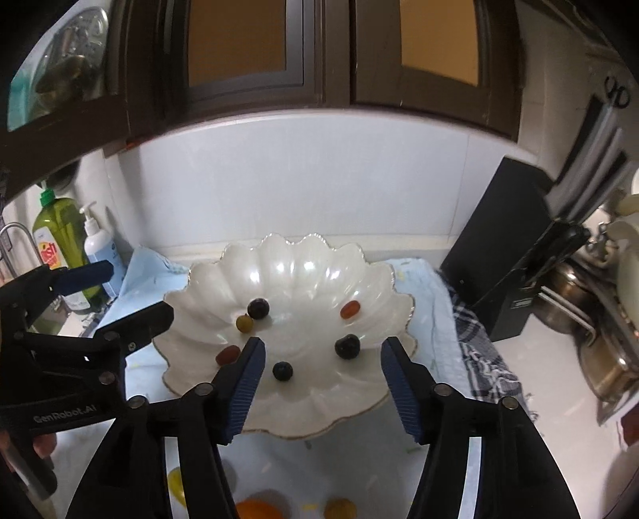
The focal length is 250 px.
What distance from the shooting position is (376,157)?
30.6cm

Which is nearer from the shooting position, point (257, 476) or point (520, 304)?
point (257, 476)

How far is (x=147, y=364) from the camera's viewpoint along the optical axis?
24.3 cm

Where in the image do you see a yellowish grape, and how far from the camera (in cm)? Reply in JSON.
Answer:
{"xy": [244, 323], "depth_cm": 28.2}

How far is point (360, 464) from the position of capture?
0.558 ft

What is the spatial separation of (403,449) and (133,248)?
1.672 ft

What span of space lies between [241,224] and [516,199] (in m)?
0.369

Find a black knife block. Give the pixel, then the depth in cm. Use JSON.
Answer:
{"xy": [503, 247], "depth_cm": 22.8}

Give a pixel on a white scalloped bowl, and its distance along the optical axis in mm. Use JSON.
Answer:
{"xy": [296, 259], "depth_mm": 354}

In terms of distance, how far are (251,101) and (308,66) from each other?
0.121m

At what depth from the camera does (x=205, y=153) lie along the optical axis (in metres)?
0.282

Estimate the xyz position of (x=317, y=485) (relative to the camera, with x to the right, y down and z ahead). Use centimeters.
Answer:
(-0.5, 18.2, 15.5)

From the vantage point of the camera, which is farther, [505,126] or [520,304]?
[505,126]

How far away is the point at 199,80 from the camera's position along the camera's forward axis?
0.315 m

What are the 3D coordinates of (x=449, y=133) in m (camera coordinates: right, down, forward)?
(0.184, -0.206, 0.280)

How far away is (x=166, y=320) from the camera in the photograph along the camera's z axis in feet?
0.386

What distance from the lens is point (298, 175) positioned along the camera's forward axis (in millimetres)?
317

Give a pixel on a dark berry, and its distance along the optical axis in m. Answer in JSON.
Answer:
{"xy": [282, 370], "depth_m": 0.237}

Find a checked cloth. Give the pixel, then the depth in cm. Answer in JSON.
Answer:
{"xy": [483, 359], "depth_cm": 25.0}

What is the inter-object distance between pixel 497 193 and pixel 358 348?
0.803 ft

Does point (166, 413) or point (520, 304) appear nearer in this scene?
point (166, 413)

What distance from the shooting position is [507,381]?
21.9 centimetres

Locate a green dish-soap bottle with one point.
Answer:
(60, 239)
